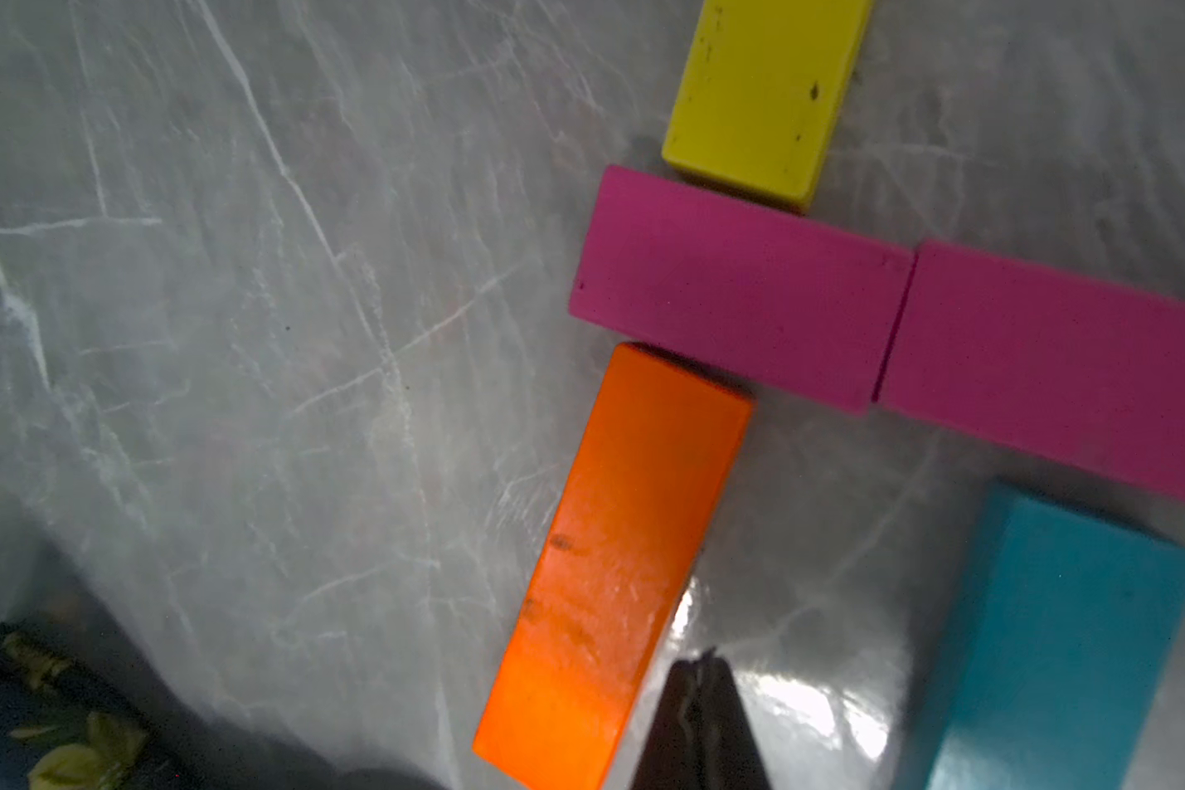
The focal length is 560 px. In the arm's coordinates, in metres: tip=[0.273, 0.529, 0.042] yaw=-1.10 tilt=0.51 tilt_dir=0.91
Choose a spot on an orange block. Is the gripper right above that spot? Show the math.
Orange block: at (619, 568)
Going straight down, the gripper lands at: (707, 625)
Error right in the picture ≈ -0.015 m
Error up in the picture ≈ 0.015 m
Picture right, in the arm's axes = (cos(yaw), sin(yaw)) = (cos(-1.10), sin(-1.10)) = (0.454, -0.891)
Picture up, in the arm's axes = (-sin(yaw), cos(yaw)) = (0.891, 0.454)
Move = error right × picture right + error up × picture up = -0.015 × (0.454, -0.891) + 0.015 × (0.891, 0.454) = (0.007, 0.020) m
Goal = tip + move = (0.273, 0.529) + (0.007, 0.020) = (0.280, 0.549) m
Length of the move = √(0.007² + 0.020²) = 0.021 m
Lined up (within 0.02 m)? 0.021 ≥ 0.02, so no
